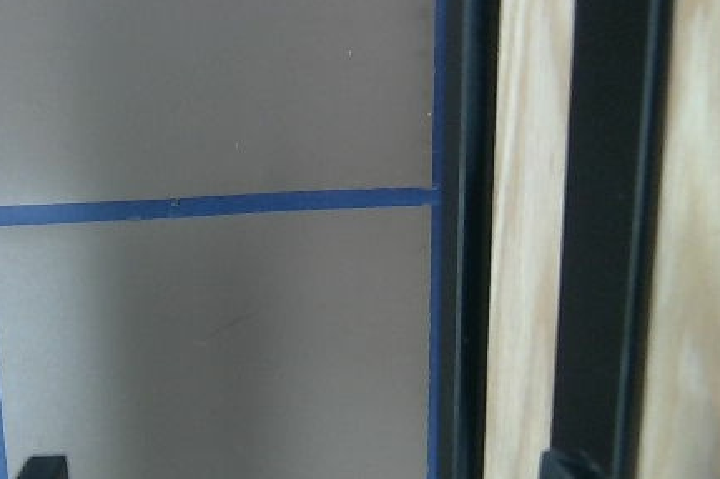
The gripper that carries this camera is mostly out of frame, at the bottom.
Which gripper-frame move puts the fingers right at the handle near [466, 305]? 0.032 meters to the right, then 0.035 meters up, then 0.003 meters forward
